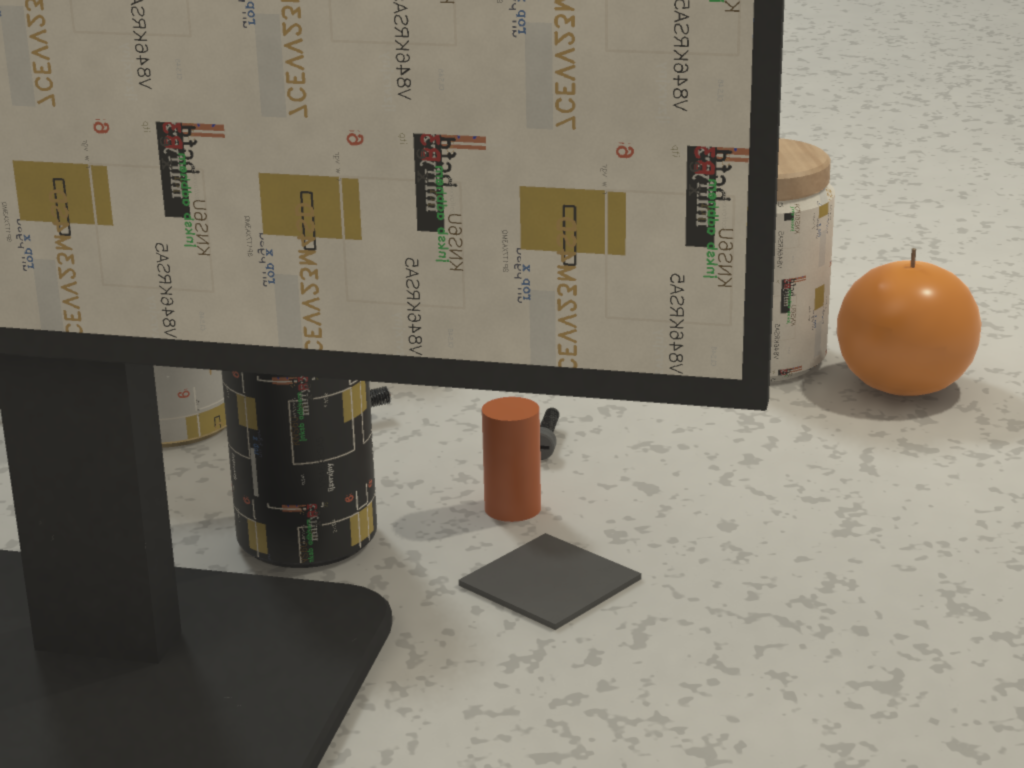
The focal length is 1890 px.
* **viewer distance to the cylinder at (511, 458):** 88.6 centimeters.
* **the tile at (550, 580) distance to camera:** 84.2 centimeters.
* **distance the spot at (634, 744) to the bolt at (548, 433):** 25.5 centimeters.
